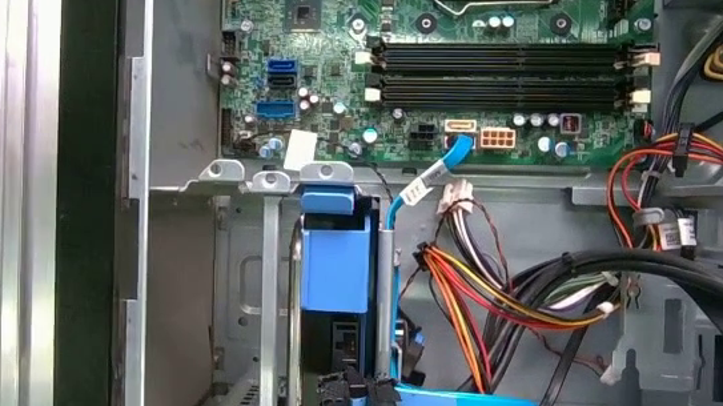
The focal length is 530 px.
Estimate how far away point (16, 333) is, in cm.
34.6
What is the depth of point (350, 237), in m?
0.17
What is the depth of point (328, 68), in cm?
30.7
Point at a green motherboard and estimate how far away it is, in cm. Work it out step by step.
Pixel: (405, 13)
Endpoints: (224, 17), (653, 22)
Size in the image = sqrt((653 - 224)**2 + (22 - 17)**2) = 429 px
True size ~ 24.1 cm
Depth = focal length * true size / size in the image = 530 * 24.1 / 429 = 29.8 cm
